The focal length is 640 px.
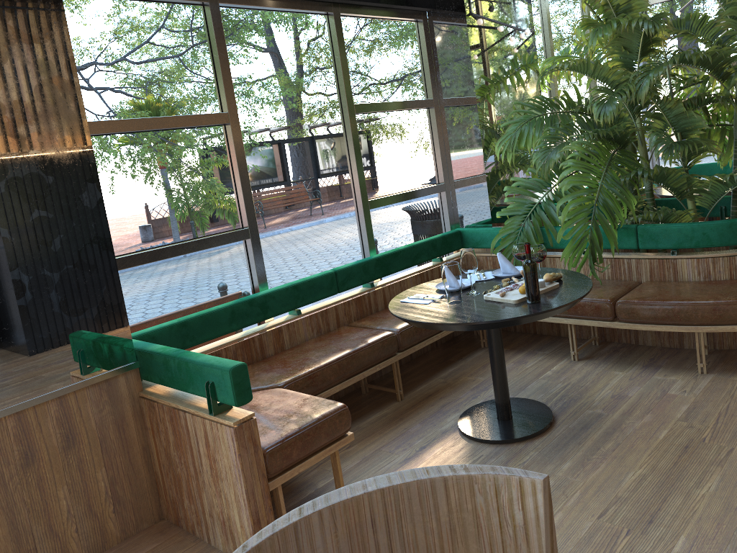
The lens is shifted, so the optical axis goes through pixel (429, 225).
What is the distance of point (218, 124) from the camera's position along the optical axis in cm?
374

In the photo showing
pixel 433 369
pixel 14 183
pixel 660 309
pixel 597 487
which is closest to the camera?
pixel 14 183

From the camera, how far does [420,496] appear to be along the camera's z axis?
940mm

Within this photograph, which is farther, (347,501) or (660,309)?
(660,309)

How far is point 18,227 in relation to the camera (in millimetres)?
2613

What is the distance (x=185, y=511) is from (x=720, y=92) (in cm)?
423

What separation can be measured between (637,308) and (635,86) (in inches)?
58.3

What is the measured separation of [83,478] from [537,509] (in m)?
2.61

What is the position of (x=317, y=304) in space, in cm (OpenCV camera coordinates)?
(-74, 52, 421)

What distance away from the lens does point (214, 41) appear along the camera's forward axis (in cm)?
375

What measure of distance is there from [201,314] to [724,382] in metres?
2.97

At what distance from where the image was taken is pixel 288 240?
13.7 ft

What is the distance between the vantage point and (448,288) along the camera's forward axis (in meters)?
3.28

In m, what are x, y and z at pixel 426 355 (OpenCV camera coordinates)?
(-0.02, 0.98, 4.84)

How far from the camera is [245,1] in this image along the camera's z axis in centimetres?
389

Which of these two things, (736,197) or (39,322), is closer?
(39,322)

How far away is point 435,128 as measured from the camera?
528 cm

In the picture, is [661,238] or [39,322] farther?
[661,238]

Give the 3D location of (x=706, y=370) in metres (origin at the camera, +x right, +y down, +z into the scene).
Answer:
(1.66, 0.87, 3.83)

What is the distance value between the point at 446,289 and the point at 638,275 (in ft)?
5.61

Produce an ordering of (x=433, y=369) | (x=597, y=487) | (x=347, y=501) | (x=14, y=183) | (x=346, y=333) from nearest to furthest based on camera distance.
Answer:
(x=347, y=501), (x=14, y=183), (x=597, y=487), (x=346, y=333), (x=433, y=369)

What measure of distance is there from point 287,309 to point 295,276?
35 cm

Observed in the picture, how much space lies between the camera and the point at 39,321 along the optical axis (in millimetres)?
2665
